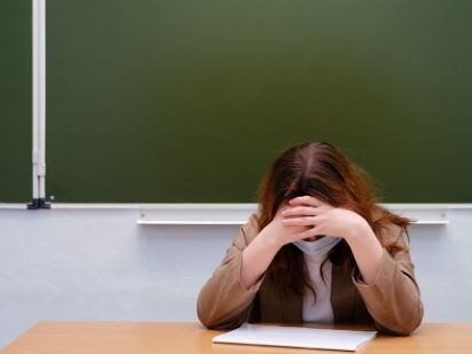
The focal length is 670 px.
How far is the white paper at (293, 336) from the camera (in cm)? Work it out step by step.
Edges: (220, 333), (368, 342)
Real size ≈ 33.7 cm
Apparent size = √((368 - 220)² + (342 - 333)²) = 148 px
Depth = focal length × real size / apparent size = 670 × 33.7 / 148 = 152.6 cm
